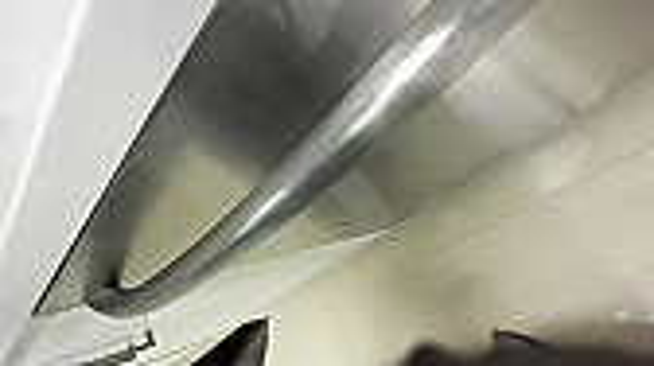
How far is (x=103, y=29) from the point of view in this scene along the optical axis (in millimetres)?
113

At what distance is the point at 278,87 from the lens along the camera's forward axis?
0.590 ft

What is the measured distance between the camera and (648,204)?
656mm

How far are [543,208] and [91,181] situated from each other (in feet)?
2.718

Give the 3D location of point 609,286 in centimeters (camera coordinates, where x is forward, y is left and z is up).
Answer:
(69.1, -55.7, -20.6)

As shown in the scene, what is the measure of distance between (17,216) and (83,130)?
0.073 m

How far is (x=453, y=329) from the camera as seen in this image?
0.877 metres

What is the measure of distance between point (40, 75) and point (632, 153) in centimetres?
87.4

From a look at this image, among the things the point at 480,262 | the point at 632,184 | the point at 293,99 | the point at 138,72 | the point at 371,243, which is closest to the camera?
the point at 138,72

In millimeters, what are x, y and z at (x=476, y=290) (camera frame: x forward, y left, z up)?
(843, -361, -260)

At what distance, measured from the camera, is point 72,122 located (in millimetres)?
138

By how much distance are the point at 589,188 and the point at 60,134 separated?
33.71 inches

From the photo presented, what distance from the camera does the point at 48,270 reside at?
0.800 ft

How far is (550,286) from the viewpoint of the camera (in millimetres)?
752

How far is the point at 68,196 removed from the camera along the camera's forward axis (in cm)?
17.9

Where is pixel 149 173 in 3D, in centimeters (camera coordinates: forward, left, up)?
(19.8, 9.9, 0.5)

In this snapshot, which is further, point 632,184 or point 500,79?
point 632,184

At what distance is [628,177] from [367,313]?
709 millimetres

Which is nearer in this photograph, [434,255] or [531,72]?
[531,72]

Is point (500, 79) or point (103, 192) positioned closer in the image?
point (103, 192)

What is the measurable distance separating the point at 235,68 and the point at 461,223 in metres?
0.814

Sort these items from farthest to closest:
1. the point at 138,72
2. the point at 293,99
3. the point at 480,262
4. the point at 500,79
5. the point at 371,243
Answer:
the point at 371,243, the point at 480,262, the point at 500,79, the point at 293,99, the point at 138,72

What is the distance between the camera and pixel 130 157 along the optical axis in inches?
6.99
